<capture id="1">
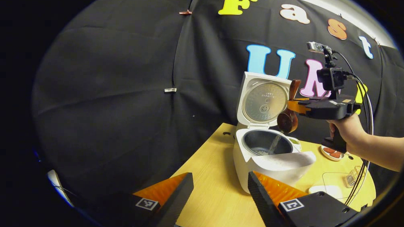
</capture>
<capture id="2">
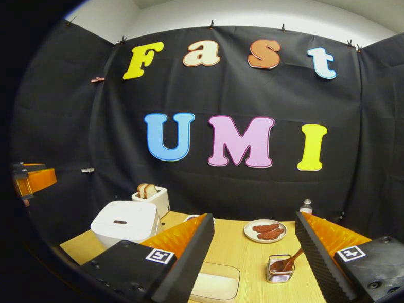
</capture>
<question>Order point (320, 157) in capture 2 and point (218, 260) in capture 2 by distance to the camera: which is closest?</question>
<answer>point (218, 260) in capture 2</answer>
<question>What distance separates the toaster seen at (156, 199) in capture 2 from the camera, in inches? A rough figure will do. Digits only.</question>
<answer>32</answer>
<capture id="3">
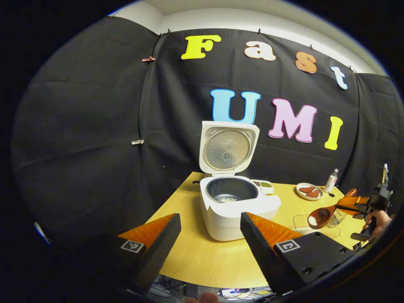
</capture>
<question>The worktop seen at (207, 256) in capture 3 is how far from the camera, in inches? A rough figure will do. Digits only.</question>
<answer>12</answer>
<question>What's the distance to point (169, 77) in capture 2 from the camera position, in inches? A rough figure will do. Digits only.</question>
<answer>37</answer>
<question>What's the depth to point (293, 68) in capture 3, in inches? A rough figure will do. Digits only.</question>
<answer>23</answer>
